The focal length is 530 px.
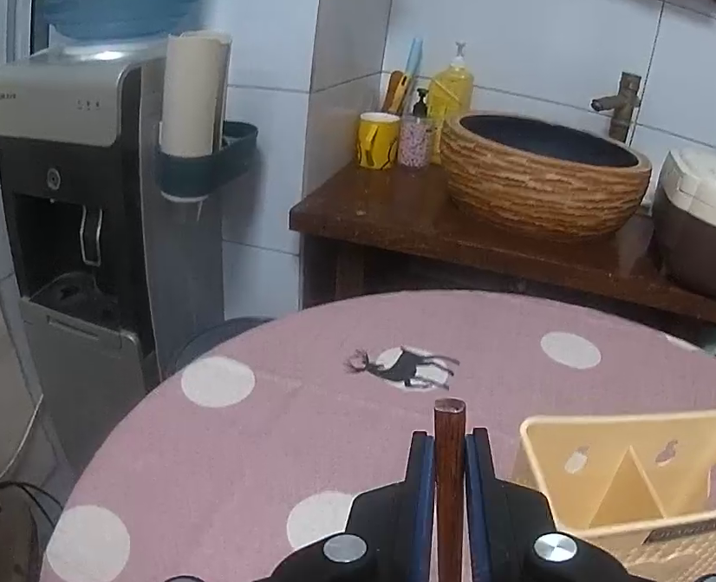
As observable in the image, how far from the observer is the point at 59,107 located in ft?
2.096

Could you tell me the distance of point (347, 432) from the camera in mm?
439

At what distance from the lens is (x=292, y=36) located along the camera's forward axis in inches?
31.23

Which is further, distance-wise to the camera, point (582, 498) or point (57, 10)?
point (57, 10)

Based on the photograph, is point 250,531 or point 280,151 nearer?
point 250,531

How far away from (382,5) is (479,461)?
1.126m

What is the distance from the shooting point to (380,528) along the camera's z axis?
0.271 feet

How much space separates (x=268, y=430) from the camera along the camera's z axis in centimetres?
43.4

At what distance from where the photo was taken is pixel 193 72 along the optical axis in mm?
638

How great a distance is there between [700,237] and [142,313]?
86.4 centimetres

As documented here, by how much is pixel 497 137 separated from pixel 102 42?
29.54 inches

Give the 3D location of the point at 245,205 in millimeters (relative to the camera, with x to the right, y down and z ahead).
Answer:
(-211, -156, 965)

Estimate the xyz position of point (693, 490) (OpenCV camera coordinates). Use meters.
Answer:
(0.201, 0.123, 0.261)

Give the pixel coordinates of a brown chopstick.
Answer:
[449, 561]

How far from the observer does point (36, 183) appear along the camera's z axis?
0.725 m

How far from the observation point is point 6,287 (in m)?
0.842

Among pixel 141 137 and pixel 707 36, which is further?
pixel 707 36

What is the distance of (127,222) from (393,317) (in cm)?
41.3
